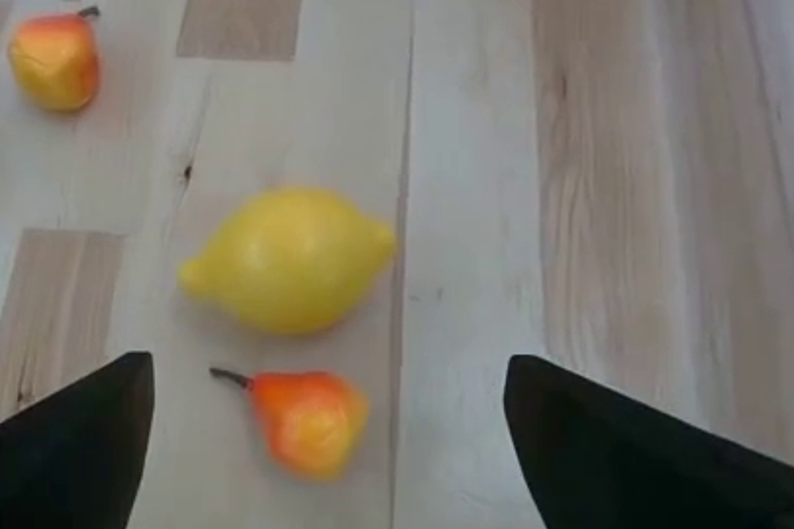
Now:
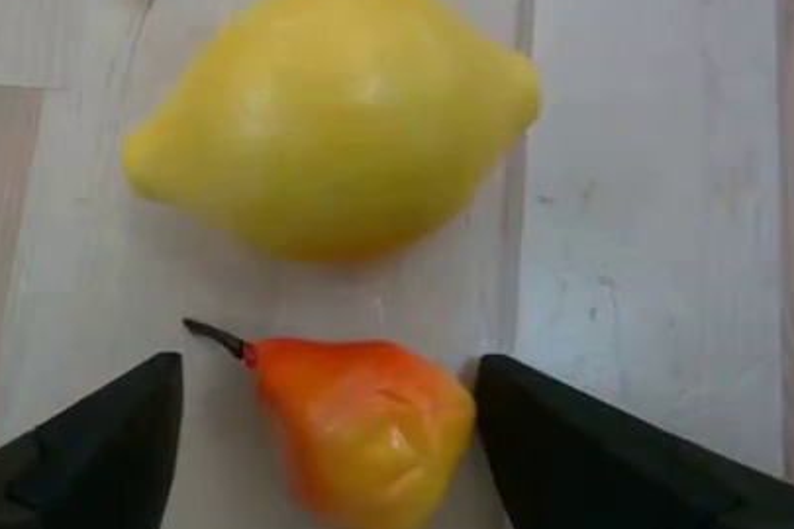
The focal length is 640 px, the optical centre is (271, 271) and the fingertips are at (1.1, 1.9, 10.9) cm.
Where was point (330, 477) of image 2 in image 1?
[290, 440]
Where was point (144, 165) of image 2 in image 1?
[191, 283]
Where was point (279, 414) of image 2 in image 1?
[264, 412]
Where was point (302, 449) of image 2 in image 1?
[276, 428]
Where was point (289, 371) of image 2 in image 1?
[270, 389]
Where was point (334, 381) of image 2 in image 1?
[293, 392]
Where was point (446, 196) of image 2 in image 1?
[346, 299]
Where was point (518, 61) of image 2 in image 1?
[382, 228]
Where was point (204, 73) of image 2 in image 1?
[225, 236]
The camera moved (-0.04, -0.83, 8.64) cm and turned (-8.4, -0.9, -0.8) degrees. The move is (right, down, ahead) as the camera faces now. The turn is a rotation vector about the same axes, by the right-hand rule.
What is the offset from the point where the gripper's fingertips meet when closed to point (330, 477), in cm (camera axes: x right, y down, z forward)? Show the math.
Match in image 1: (290, 440)
Lens distortion: small
Corrected for the turn = (290, 440) rotated by (8.4, 0.9, 0.8) degrees = (298, 343)
Shift in y = 343 − 477 = -134 px
Pixels from centre = 343 − 271 = 72 px
Depth = (focal length × move down − pixels from centre × move ahead) / shift = (640 × (-0.83) − 72 × 8.64) / (-134) = (-531.2 − 622.08) / (-134) = -1153.28 / (-134) = 8.6 cm
Right of the camera = (x − centre x) × depth / focal length = (330 − 271) × 8.6 / 640 = 0.8 cm
Down from the camera = (y − centre y) × depth / focal length = (477 − 271) × 8.6 / 640 = 2.8 cm
From the fingertips = (right, down, depth) − fingertips = (0.8, 2.8, 8.6) − (1.1, 1.9, 10.9) = (-0.3, 0.9, -2.3) cm
Would the fingertips close on that exact spot? maybe
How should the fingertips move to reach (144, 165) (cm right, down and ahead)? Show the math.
Match in image 1: (191, 283)
Lens distortion: small
Corrected for the turn = (191, 283) rotated by (8.4, 0.9, 0.8) degrees = (201, 188)
Shift in x = 201 − 144 = 57 px
Pixels from centre = 201 − 271 = -70 px
Depth = (focal length × move right − pixels from centre × move ahead) / shift = (640 × (-0.04) − (-70) × 8.64) / 57 = (-25.6 − (-604.8)) / 57 = 579.2 / 57 = 10.2 cm
Right of the camera = (x − centre x) × depth / focal length = (144 − 271) × 10.2 / 640 = -2.0 cm
Down from the camera = (y − centre y) × depth / focal length = (165 − 271) × 10.2 / 640 = -1.7 cm
From the fingertips = (right, down, depth) − fingertips = (-2.0, -1.7, 10.2) − (1.1, 1.9, 10.9) = (-3.1, -3.6, -0.7) cm
Would the fingertips close on that exact spot? no
